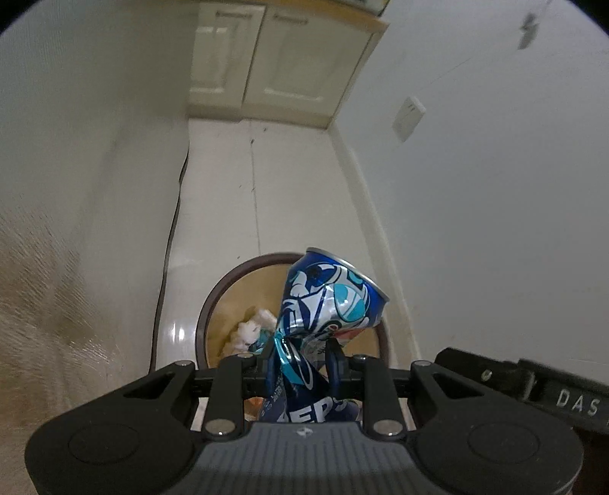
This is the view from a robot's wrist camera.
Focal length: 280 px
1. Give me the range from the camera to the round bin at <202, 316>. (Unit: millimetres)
307
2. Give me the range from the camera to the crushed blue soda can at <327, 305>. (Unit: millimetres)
126
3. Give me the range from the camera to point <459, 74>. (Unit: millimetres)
406
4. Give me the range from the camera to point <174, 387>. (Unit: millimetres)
78
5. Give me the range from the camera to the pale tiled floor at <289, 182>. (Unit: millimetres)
811
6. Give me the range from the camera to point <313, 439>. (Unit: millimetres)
57
